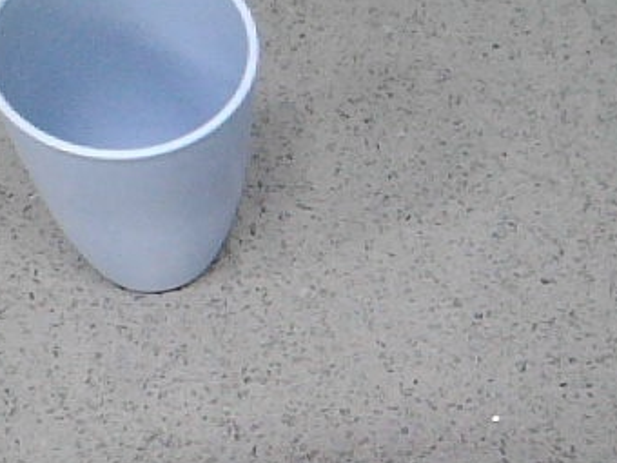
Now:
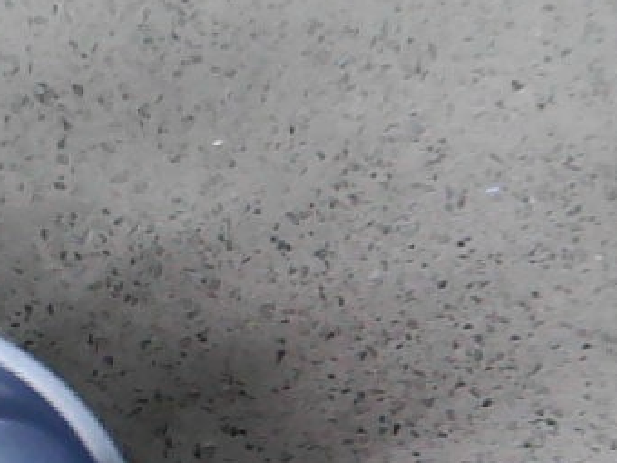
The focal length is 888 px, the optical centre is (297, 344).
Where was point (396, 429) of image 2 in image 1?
[407, 217]
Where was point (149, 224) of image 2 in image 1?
[262, 98]
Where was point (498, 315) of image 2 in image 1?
[477, 162]
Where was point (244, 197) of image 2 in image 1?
[320, 89]
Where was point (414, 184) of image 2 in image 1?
[426, 90]
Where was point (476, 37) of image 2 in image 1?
[468, 21]
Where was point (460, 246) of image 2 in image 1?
[453, 124]
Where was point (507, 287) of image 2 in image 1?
[484, 148]
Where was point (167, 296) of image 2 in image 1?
[269, 135]
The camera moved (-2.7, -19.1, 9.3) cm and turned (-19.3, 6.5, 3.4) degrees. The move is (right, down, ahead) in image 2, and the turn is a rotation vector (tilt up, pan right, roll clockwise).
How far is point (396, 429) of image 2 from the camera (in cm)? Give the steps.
In image 1: (407, 217)
Lens distortion: small
Without the rotation = (407, 217) rotated by (19.3, -6.5, -3.4) degrees = (293, -119)
Disparity in y = -119 - 429 = -548 px
Pixels from centre = -119 - 344 = -463 px
Depth = (focal length * move down - pixels from centre * move ahead) / disparity = (888 * (-19.1) - (-463) * 9.3) / (-548) = (-16960.8 - (-4305.9)) / (-548) = -12654.9 / (-548) = 23.1 cm
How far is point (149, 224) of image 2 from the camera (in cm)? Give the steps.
In image 1: (262, 98)
Lens distortion: small
Without the rotation = (262, 98) rotated by (19.3, -6.5, -3.4) degrees = (117, -273)
Disparity in y = -273 - 224 = -497 px
Pixels from centre = -273 - 344 = -617 px
Depth = (focal length * move down - pixels from centre * move ahead) / disparity = (888 * (-19.1) - (-617) * 9.3) / (-497) = (-16960.8 - (-5738.1)) / (-497) = -11222.7 / (-497) = 22.6 cm
